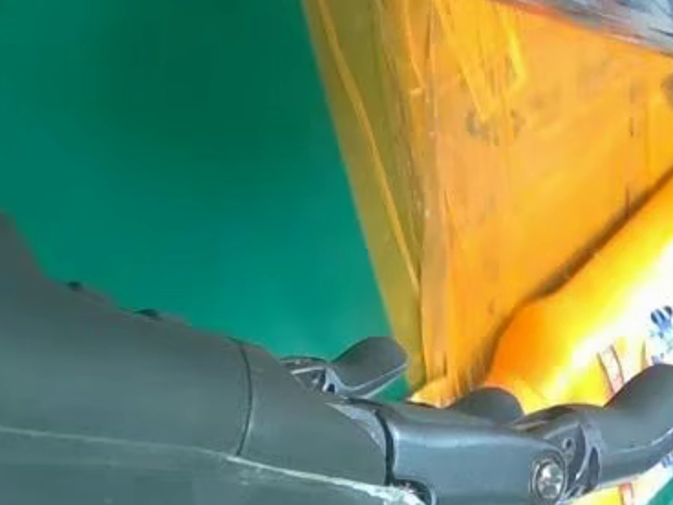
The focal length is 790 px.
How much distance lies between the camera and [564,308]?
0.46 m

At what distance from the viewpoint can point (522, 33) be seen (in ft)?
1.18

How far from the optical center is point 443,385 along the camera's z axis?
0.46 m

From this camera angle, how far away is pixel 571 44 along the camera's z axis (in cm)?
38.3

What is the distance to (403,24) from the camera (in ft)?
1.06

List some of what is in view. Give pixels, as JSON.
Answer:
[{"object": "yellow sheet", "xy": [491, 154]}]

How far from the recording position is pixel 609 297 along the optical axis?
461 millimetres

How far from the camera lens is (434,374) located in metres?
0.45
